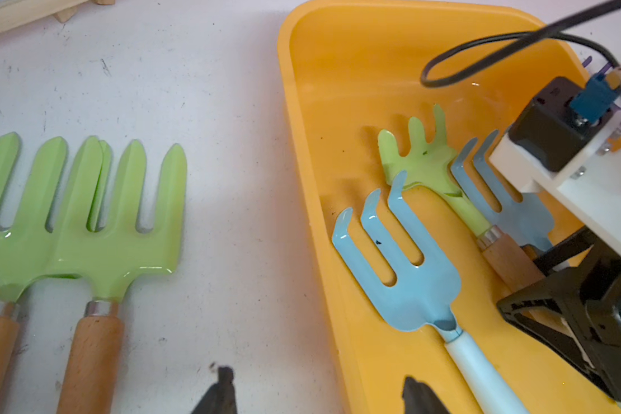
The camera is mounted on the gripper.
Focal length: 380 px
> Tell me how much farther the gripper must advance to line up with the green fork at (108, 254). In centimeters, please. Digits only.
11.6
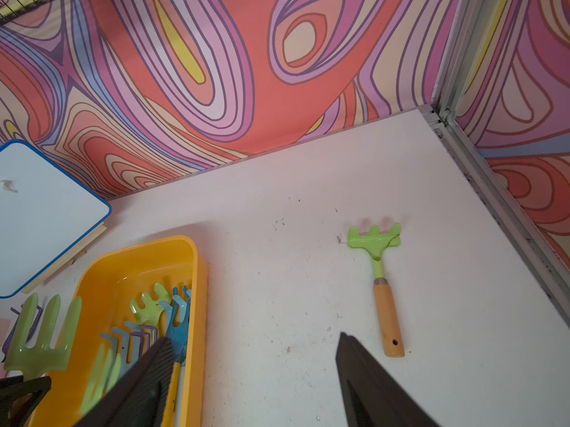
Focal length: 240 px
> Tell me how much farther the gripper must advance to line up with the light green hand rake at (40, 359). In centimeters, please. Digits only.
14.4
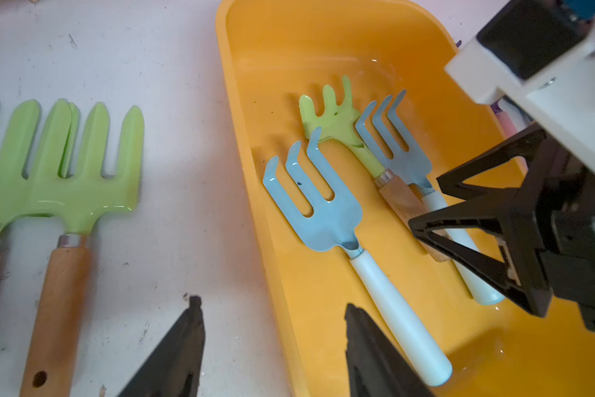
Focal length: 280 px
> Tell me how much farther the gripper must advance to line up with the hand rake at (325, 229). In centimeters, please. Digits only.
13.0
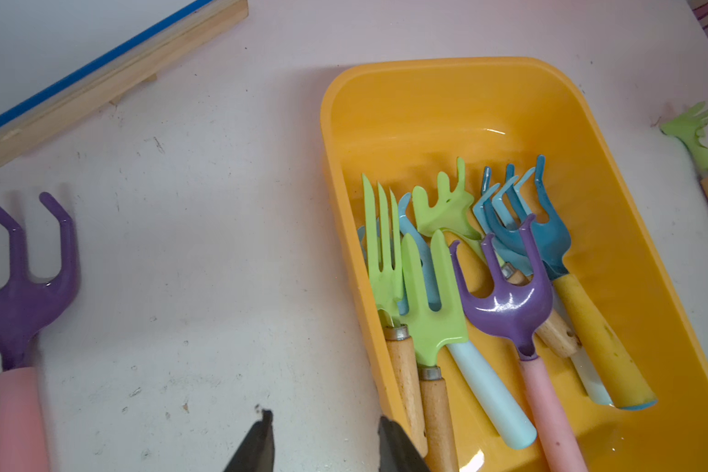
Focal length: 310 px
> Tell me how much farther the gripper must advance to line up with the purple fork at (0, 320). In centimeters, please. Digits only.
10.1
